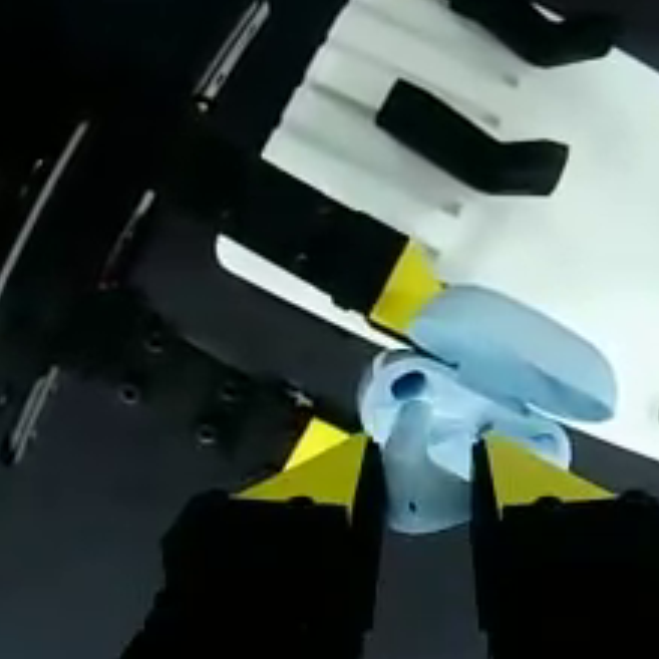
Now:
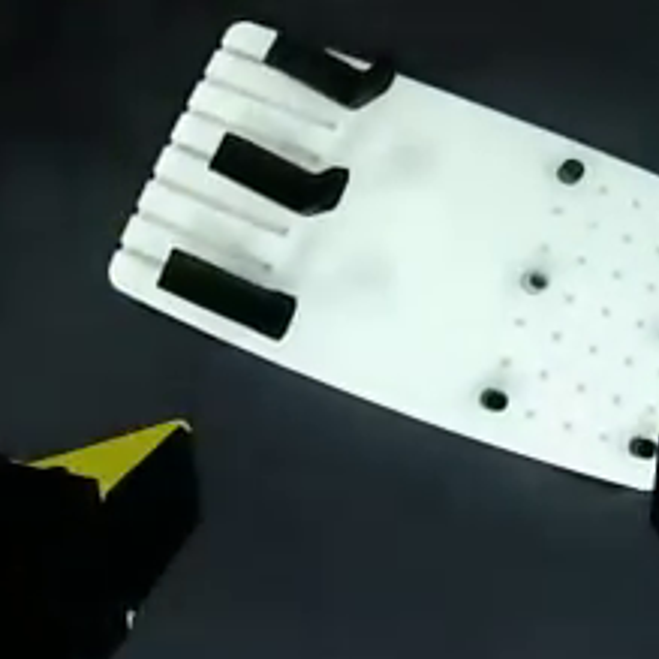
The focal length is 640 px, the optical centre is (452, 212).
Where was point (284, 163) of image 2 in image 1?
[468, 126]
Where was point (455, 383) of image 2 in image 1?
[639, 397]
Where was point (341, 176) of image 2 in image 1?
[557, 152]
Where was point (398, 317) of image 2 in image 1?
[586, 321]
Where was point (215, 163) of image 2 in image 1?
[380, 117]
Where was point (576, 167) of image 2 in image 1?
out of view
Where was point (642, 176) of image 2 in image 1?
out of view
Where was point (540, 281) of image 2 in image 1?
out of view
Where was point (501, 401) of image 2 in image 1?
out of view
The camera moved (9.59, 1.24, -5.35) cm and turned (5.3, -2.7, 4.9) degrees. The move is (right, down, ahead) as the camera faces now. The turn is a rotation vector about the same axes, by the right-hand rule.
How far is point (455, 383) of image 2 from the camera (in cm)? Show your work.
Match in image 1: (639, 397)
Lens distortion: too large to triangulate
Estimated depth ≈ 29.4 cm
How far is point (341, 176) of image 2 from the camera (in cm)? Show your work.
Match in image 1: (557, 152)
Lens distortion: small
Corrected for the turn = (557, 152) rotated by (-5.3, 2.7, -4.9) degrees = (585, 201)
Shift in x = 585 − 341 = 244 px
Pixels from centre = 585 − 452 = 133 px
Depth = (focal length × move right − pixels from centre × move ahead) ÷ shift = (640 × 9.59 − 133 × (-5.35)) ÷ 244 = (6137.6 − (-711.55)) ÷ 244 = 6849.15 ÷ 244 = 28.1 cm
